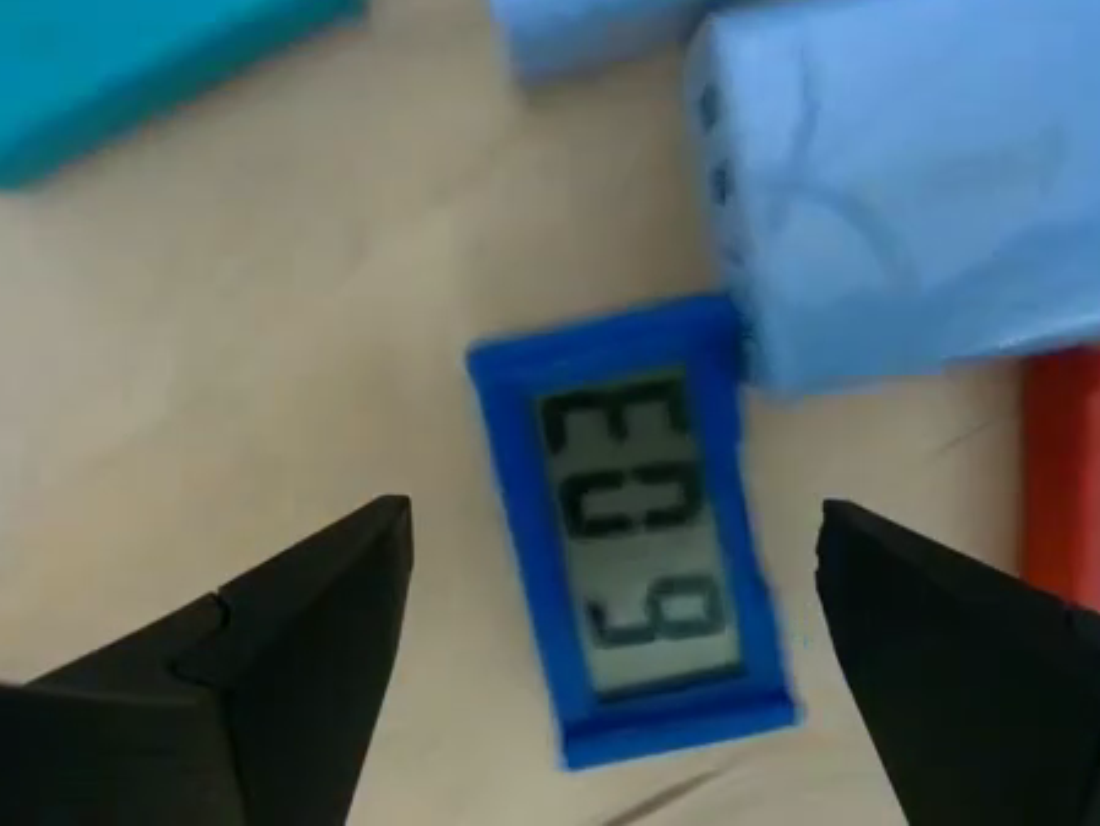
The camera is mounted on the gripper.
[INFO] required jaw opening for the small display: 3.2 cm
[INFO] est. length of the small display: 6.3 cm
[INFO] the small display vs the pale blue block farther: The small display
